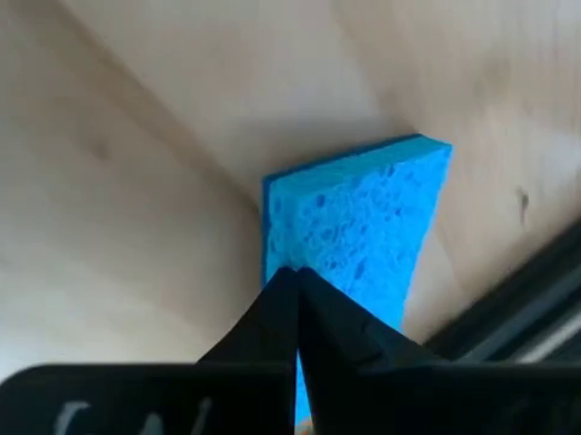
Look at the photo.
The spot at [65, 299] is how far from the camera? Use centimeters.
The z-distance from the camera to the spot at [65, 299] is 10.7 centimeters.

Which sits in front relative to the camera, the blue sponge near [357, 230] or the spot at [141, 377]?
Between the spot at [141, 377] and the blue sponge near [357, 230], the nearer to the camera turns out to be the spot at [141, 377].

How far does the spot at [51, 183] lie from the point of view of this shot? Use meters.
From the viewpoint of this photo, the spot at [51, 183] is 0.088 meters away.

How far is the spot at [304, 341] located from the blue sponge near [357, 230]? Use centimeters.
Taking depth into account, the spot at [304, 341] and the blue sponge near [357, 230] are 4.6 centimeters apart.

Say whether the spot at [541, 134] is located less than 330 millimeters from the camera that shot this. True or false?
true

